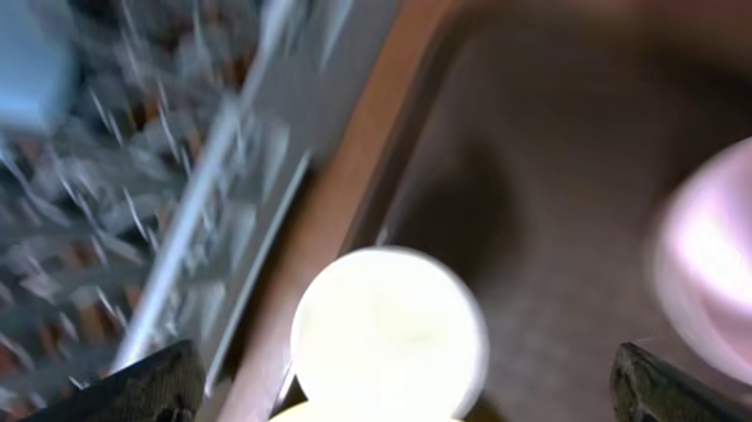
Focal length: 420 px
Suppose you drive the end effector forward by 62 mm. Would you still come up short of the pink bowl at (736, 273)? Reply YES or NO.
YES

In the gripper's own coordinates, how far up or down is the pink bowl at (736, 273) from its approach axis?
down by 43 mm

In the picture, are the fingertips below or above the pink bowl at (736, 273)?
below

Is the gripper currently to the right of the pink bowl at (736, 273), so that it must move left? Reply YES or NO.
NO

